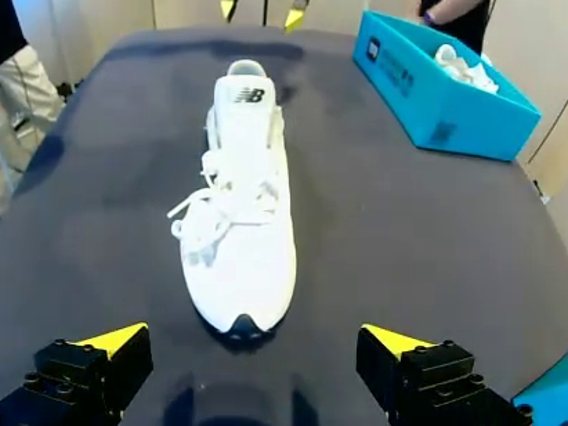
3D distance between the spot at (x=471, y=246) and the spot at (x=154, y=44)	82.1 centimetres.
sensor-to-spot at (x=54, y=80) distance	157.8 centimetres.
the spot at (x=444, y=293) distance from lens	29.0 centimetres.
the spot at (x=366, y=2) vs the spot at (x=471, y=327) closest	The spot at (x=471, y=327).
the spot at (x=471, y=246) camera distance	33.9 centimetres.
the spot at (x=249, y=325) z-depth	20.2 centimetres.
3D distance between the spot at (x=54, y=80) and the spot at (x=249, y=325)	249.8 centimetres.
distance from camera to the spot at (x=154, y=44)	62.2 centimetres.
